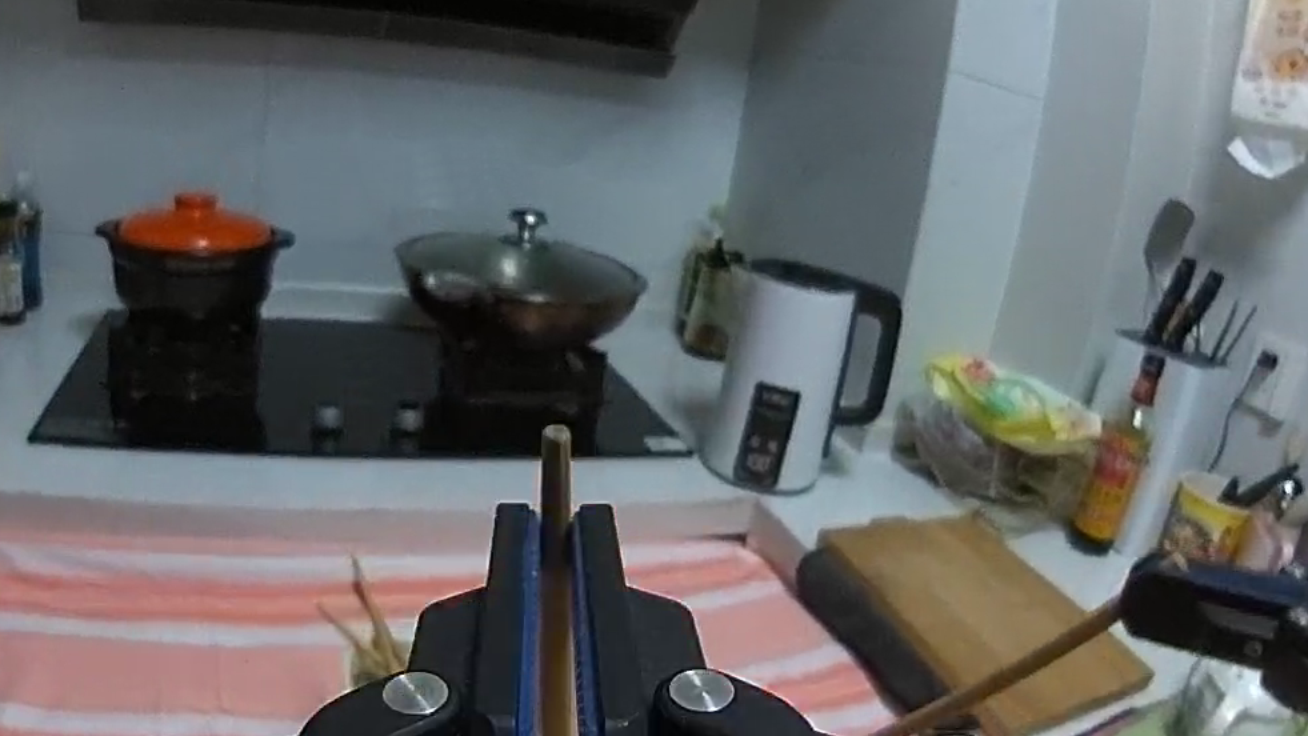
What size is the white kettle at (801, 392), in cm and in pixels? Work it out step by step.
Actual span ≈ 25.0 cm
Opposite edges: (777, 491), (831, 271)
Span in the image = √((831 - 777)² + (491 - 271)²) = 227 px
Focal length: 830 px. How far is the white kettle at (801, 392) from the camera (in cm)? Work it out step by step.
Depth = focal length × actual span / span in the image = 830 × 25.0 / 227 = 91.4 cm
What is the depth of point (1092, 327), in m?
0.880
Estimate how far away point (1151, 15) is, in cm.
76.2
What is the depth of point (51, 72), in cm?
104.1
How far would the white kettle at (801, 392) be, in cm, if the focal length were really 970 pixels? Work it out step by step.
Depth = focal length × actual span / span in the image = 970 × 25.0 / 227 = 106.8 cm
